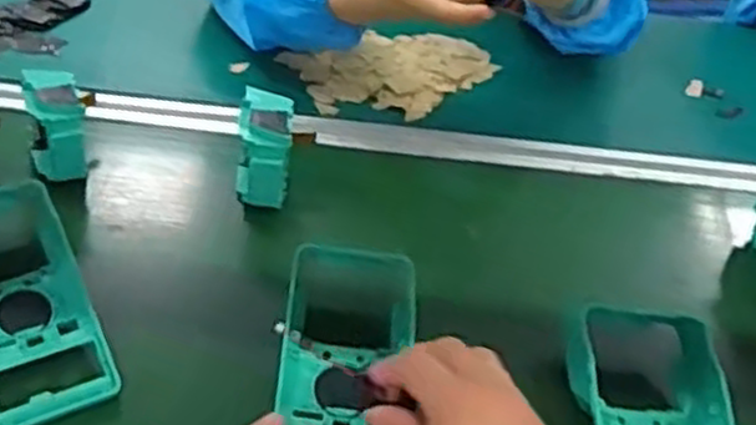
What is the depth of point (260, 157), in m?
0.67
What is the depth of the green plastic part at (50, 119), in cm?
69.7
